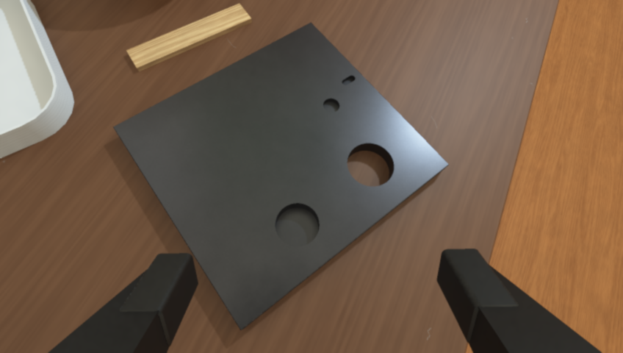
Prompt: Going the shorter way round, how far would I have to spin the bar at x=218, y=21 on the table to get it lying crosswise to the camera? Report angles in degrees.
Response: 34

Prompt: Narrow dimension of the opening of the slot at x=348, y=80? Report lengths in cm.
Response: 0.5

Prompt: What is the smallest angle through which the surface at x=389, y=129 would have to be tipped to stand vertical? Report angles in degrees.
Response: 90

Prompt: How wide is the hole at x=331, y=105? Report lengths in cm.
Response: 1.2

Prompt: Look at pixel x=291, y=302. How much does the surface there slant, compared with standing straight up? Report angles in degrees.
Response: 90

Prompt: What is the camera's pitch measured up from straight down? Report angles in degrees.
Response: 22

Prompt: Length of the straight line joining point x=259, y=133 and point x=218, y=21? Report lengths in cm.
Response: 11.6

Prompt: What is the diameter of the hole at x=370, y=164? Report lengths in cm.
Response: 3.2

